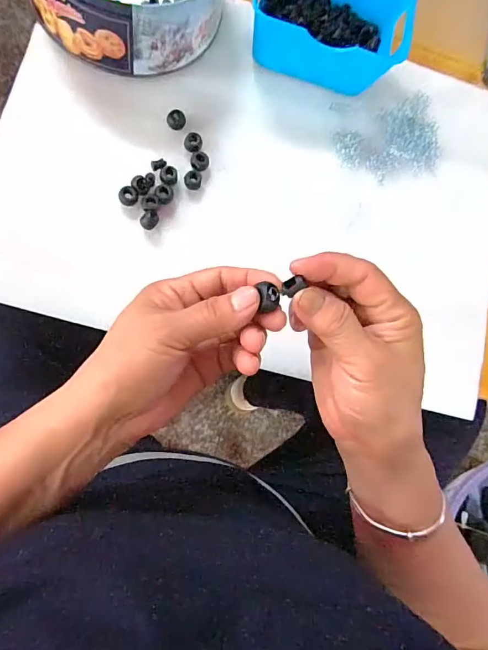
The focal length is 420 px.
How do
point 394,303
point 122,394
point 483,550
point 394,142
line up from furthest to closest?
point 483,550
point 394,142
point 394,303
point 122,394

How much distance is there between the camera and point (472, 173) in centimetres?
48.1

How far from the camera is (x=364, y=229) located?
45.6cm

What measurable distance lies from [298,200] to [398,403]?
269 millimetres

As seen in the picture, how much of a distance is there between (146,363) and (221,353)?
0.061 metres

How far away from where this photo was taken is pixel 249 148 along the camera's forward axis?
0.436m

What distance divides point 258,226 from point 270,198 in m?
0.033

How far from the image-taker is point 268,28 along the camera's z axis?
40.4 cm

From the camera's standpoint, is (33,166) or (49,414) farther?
(33,166)

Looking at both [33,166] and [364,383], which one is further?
[33,166]

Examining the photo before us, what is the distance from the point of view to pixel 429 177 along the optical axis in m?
0.471

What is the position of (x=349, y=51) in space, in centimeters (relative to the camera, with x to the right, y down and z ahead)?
(9.8, -25.5, 40.8)

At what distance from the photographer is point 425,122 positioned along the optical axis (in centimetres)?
47.1

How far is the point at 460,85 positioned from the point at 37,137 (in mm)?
454

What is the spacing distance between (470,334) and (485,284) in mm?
57

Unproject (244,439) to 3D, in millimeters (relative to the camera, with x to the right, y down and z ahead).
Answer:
(-1, 244, 883)

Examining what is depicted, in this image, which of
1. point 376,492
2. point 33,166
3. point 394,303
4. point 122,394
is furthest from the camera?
point 33,166

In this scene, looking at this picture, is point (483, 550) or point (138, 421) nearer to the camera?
point (138, 421)

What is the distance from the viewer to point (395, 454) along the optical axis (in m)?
0.244

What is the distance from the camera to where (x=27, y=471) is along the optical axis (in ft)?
0.748

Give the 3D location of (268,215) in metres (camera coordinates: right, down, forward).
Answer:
(0.024, -0.111, 0.435)

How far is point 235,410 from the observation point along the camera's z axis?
2.906ft

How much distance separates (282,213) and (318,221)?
0.040 m
